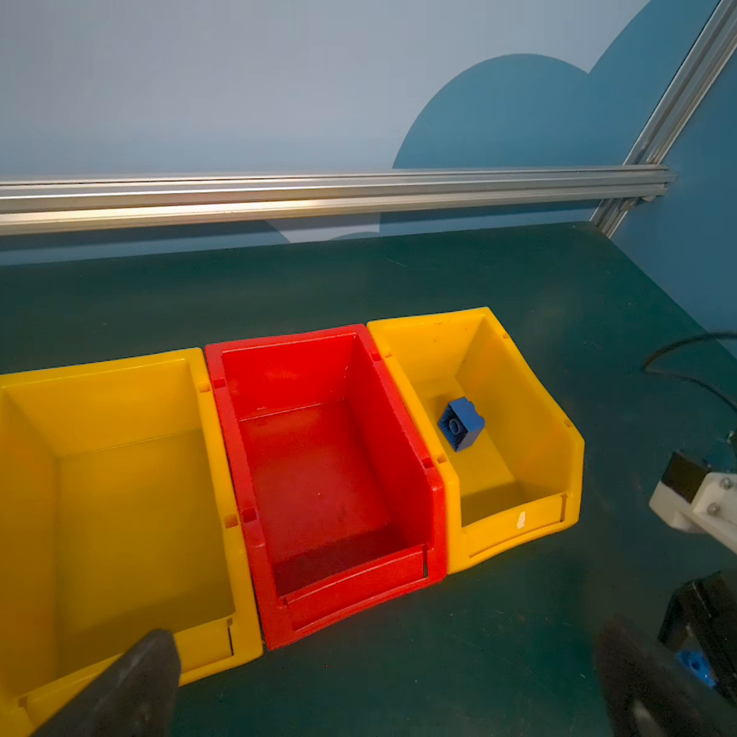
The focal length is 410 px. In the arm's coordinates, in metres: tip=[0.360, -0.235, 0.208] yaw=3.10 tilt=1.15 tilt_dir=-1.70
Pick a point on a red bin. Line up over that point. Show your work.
Red bin: at (284, 345)
Where the gripper would land: (308, 712)
Offset right in the image: about -0.044 m
Offset up in the image: about 0.196 m
Image right, in the arm's axes = (cos(yaw), sin(yaw)) = (cos(3.10), sin(3.10)) = (-0.999, 0.042)
Image up, in the arm's axes = (-sin(yaw), cos(yaw)) = (-0.042, -0.999)
Move = offset right * image right + offset up * image up = -0.044 * (-0.999, 0.042) + 0.196 * (-0.042, -0.999) = (0.036, -0.198) m
New position = tip + move = (0.360, -0.235) + (0.036, -0.198) = (0.396, -0.433) m
Length of the move = sqrt(0.036^2 + (-0.198)^2) = 0.201 m
Already lined up (within 0.02 m)? 0.201 >= 0.02, so no
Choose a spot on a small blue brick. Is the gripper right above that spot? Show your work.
Small blue brick: at (462, 424)
Where the gripper would land: (308, 712)
Offset right in the image: about 0.107 m
Offset up in the image: about 0.184 m
Image right, in the arm's axes = (cos(yaw), sin(yaw)) = (cos(3.10), sin(3.10)) = (-0.999, 0.042)
Image up, in the arm's axes = (-sin(yaw), cos(yaw)) = (-0.042, -0.999)
Move = offset right * image right + offset up * image up = 0.107 * (-0.999, 0.042) + 0.184 * (-0.042, -0.999) = (-0.115, -0.179) m
New position = tip + move = (0.360, -0.235) + (-0.115, -0.179) = (0.245, -0.414) m
Length of the move = sqrt((-0.115)^2 + (-0.179)^2) = 0.213 m
Lined up (within 0.02 m)? 0.213 >= 0.02, so no
